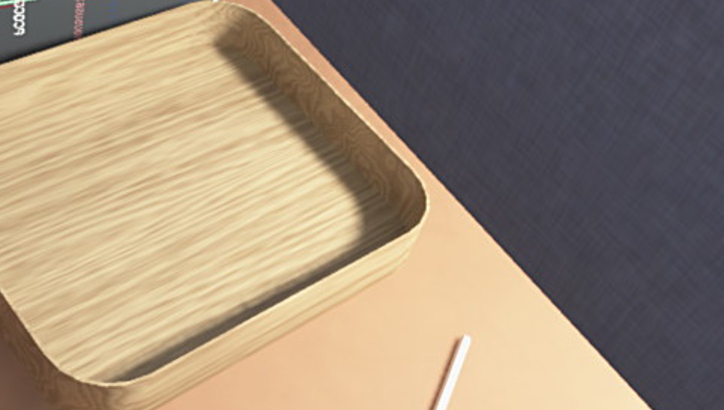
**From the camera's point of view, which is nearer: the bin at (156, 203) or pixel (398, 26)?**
the bin at (156, 203)

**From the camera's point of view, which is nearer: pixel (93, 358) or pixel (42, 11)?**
pixel (93, 358)

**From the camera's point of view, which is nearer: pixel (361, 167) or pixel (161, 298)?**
pixel (161, 298)

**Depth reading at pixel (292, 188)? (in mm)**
around 803 millimeters

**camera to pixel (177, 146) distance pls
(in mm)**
around 800 millimeters

